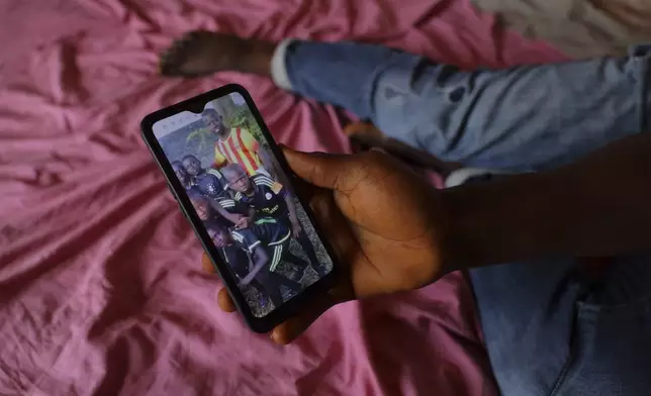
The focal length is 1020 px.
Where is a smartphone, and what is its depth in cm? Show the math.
Pixel: (242, 203)
Endpoints: (185, 100), (298, 310)
Apparent span = √((298 − 185)² + (310 − 100)²) = 238 px
True span ≈ 15.2 cm
Distance = focal length × true span / apparent span = 1020 × 15.2 / 238 = 65.1 cm
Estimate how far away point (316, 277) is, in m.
0.658
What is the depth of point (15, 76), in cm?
88.6
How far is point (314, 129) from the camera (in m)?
0.845
